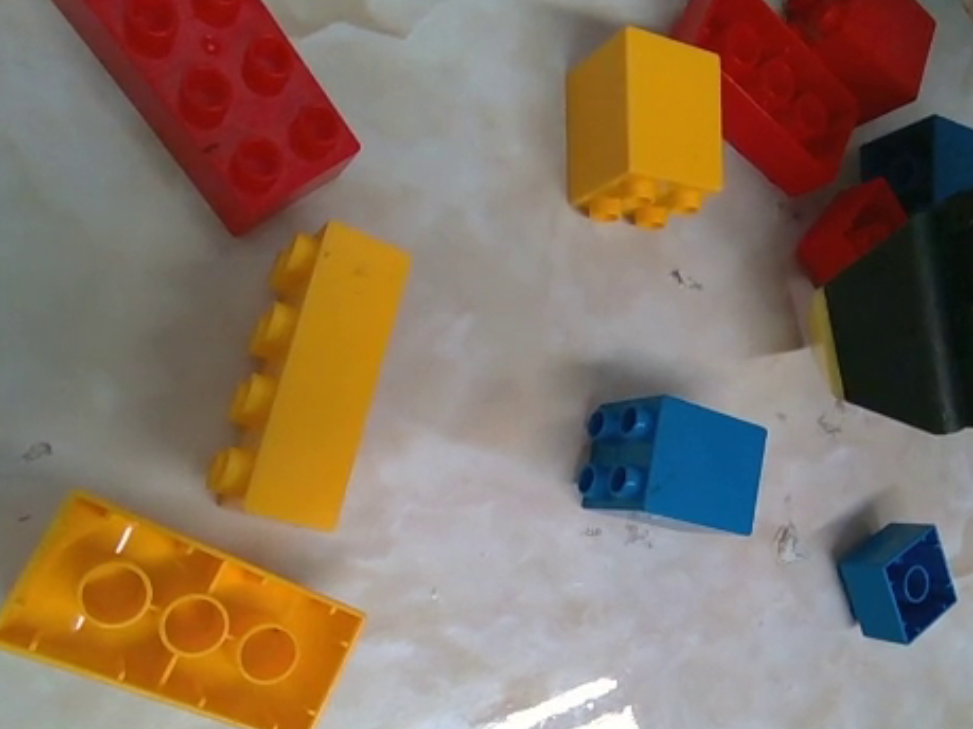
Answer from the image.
When the blue brick located at (x=935, y=157) is pulled away from the blue lego located at (x=681, y=460), which side of the blue brick located at (x=935, y=157) goes first, right or left?
A: right
B: left
Answer:
A
To reach the blue brick located at (x=935, y=157) starting at the blue lego located at (x=681, y=460), which would be the wrong way to move in the image, right or left?
A: right
B: left
Answer:
B
Would a line sliding down from the top of the photo reach the blue lego located at (x=681, y=460) before the blue brick located at (x=935, y=157)?
A: yes
B: no
Answer:
B
